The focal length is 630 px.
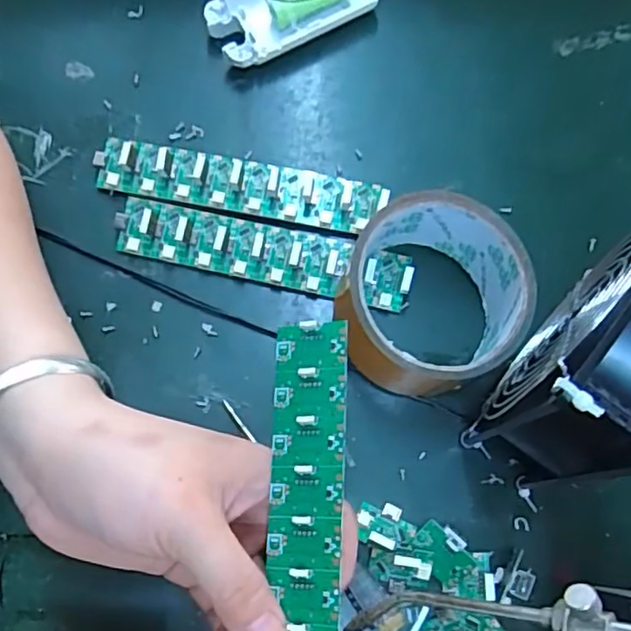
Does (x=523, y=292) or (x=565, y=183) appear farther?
(x=565, y=183)

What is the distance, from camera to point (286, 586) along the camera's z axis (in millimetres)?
228

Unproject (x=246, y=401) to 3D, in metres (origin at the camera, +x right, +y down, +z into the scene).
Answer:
(-0.036, 0.046, 0.328)

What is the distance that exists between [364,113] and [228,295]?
13.2 cm

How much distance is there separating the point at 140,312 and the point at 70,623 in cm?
16.2

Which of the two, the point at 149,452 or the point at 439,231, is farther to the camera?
the point at 439,231

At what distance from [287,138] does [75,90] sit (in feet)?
0.403

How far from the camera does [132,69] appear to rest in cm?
39.1

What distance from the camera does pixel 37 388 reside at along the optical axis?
9.43 inches

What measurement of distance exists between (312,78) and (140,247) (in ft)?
0.468

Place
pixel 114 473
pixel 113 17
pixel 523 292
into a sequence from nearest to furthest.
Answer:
pixel 114 473
pixel 523 292
pixel 113 17

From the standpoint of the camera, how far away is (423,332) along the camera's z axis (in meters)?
0.349

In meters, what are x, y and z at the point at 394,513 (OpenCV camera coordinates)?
(0.040, 0.100, 0.308)

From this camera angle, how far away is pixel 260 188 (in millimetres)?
364

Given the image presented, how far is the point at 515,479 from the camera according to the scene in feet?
1.035

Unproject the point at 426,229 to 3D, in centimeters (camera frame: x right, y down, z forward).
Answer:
(5.7, -4.1, 33.8)

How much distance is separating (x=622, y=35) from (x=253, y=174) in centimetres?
23.5

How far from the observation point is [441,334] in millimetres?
351

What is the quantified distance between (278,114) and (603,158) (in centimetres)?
18.5

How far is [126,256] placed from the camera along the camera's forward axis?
1.154 feet

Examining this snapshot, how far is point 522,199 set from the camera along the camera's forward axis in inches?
14.56

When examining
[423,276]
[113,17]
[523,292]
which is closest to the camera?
[523,292]
